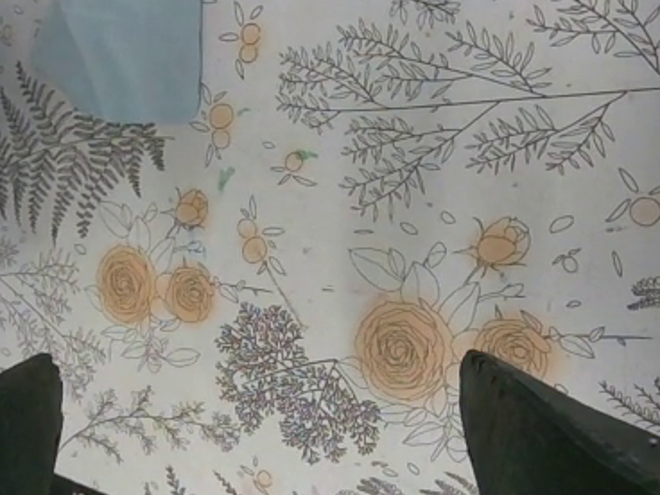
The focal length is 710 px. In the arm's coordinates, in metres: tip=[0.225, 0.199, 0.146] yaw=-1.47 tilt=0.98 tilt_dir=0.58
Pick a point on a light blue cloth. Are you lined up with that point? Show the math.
Light blue cloth: at (121, 34)
Going straight down, the gripper lands at: (469, 322)
Offset right in the image ≈ -0.166 m
Offset up in the image ≈ 0.132 m
Image right, in the arm's axes = (cos(yaw), sin(yaw)) = (cos(-1.47), sin(-1.47)) = (0.101, -0.995)
Image up, in the arm's axes = (-sin(yaw), cos(yaw)) = (0.995, 0.101)
Move = offset right × image right + offset up × image up = -0.166 × (0.101, -0.995) + 0.132 × (0.995, 0.101) = (0.115, 0.179) m
Target = tip + move = (0.225, 0.199) + (0.115, 0.179) = (0.340, 0.378) m
Distance to move = √(0.115² + 0.179²) = 0.213 m
Lined up (within 0.02 m)? 0.213 ≥ 0.02, so no
